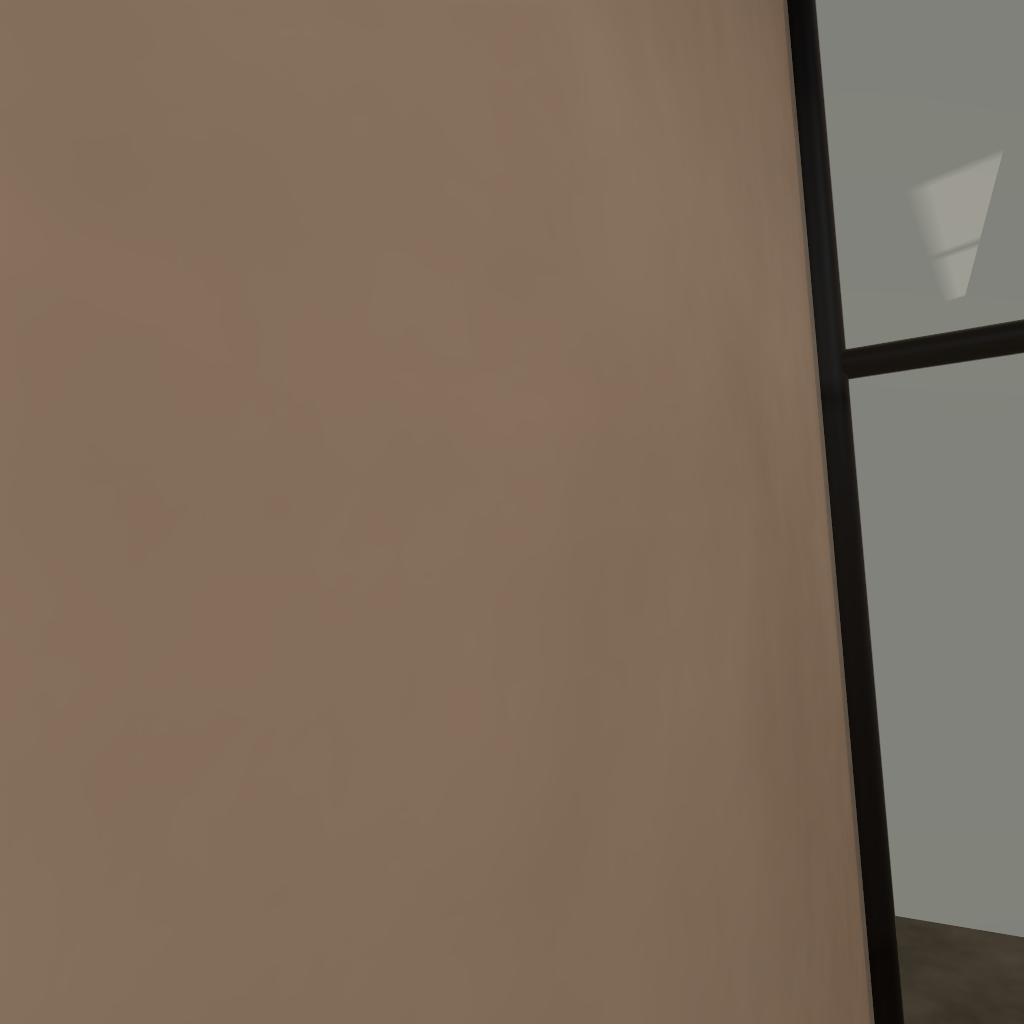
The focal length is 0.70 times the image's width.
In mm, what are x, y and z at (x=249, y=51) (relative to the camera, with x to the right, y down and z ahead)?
(-40, -70, 110)

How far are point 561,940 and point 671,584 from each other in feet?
0.445

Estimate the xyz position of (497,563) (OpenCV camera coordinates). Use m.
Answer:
(-0.003, 0.012, 0.163)

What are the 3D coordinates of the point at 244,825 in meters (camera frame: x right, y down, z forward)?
(-0.036, 0.042, 0.098)

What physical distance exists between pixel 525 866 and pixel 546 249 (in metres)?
0.156

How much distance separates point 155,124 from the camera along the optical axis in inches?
3.73

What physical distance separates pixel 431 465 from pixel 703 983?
0.799 ft

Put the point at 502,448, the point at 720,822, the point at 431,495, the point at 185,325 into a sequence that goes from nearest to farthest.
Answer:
1. the point at 185,325
2. the point at 431,495
3. the point at 502,448
4. the point at 720,822

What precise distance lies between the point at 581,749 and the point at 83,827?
0.444ft

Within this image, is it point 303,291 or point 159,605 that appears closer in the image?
point 159,605

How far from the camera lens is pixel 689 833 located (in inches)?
10.75

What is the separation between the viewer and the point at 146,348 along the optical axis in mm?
91

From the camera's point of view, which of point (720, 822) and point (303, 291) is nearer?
point (303, 291)

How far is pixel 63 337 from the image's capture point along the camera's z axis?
8.2cm

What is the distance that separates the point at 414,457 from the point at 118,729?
71 mm

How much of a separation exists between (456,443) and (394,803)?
70 millimetres

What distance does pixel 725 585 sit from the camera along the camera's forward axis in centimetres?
35.5

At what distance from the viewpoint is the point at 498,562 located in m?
0.164

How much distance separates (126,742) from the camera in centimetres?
8.5

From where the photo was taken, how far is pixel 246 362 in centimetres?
10.5

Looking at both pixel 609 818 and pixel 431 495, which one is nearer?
pixel 431 495

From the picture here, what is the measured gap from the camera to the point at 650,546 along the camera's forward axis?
10.20 inches

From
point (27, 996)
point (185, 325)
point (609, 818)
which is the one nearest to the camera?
point (27, 996)
